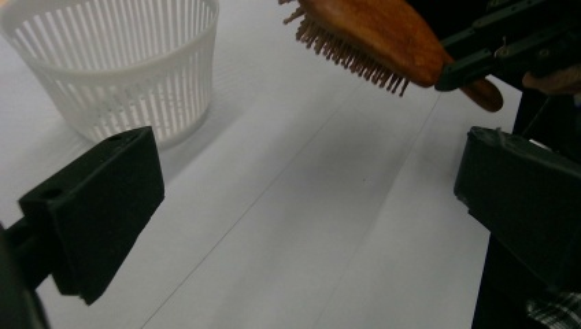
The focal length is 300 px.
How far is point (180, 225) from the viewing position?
0.226 metres

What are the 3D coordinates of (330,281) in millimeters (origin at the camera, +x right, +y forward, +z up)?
(31, 231, -91)

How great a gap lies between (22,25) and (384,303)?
0.323 m

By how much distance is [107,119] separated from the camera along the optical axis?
208mm

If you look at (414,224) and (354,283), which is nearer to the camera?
(354,283)

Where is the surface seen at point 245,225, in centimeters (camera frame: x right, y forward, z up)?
(-3.6, 23.9, -4.9)

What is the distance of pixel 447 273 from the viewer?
262mm

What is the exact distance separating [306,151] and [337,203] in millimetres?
60

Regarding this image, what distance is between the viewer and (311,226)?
0.253 meters

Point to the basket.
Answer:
(117,65)

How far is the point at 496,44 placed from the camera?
0.796 feet

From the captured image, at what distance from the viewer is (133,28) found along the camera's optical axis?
268 mm

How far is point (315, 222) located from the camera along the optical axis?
25.6cm

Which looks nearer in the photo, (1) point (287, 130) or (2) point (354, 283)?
(2) point (354, 283)

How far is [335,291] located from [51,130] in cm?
26.1

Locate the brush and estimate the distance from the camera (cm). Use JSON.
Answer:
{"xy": [373, 37], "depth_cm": 18.3}

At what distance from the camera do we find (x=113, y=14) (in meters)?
0.249

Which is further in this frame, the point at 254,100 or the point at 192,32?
the point at 254,100

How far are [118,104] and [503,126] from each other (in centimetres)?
45.8
